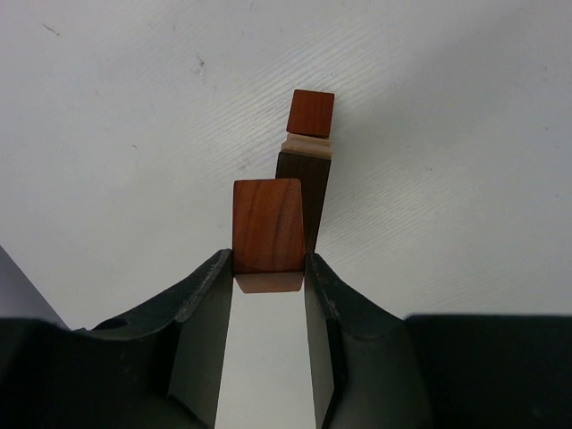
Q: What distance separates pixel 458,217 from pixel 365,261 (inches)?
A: Somewhere around 3.4 inches.
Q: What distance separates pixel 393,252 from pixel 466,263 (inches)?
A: Somewhere around 2.5 inches.
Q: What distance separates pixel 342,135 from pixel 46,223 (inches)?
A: Somewhere around 11.9 inches.
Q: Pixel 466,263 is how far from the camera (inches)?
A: Approximately 11.9 inches.
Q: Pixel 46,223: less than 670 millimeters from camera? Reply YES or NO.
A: YES
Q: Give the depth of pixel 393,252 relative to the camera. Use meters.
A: Pixel 393,252 sits about 0.309 meters away.
